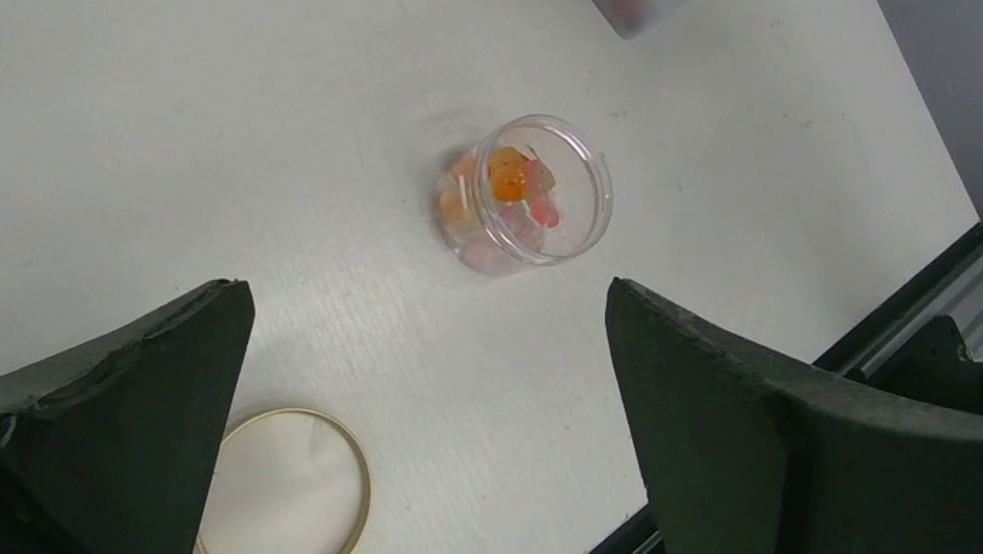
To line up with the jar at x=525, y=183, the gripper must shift right.
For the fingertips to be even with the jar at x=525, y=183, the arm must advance 166 mm.
